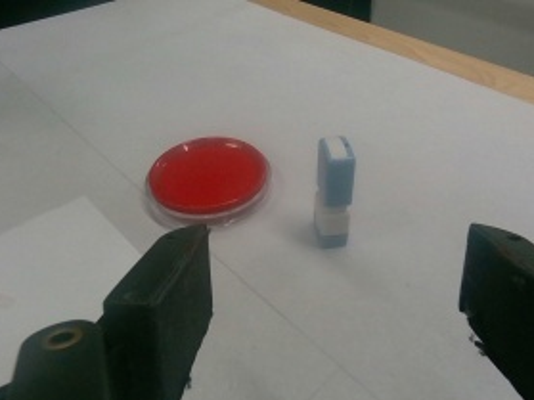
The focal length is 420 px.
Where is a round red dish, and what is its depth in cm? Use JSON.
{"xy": [209, 177], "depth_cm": 26.8}
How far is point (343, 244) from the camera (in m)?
0.241
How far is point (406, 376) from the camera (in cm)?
18.8
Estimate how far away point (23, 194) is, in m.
0.276
